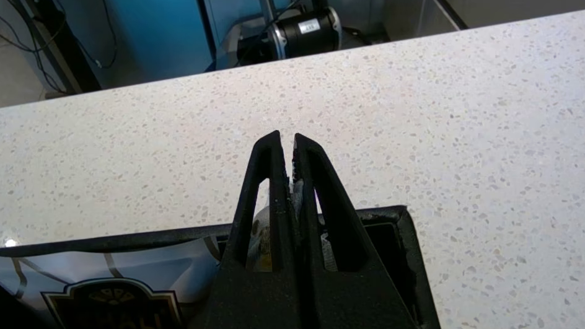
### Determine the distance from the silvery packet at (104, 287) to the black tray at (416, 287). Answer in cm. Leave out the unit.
10.7

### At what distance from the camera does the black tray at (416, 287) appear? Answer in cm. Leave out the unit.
13.1

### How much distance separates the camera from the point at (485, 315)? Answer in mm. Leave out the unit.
212

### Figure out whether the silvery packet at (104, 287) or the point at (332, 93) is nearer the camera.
silvery packet at (104, 287)

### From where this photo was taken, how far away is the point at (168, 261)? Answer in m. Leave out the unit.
0.134

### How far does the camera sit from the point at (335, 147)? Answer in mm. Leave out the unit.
292

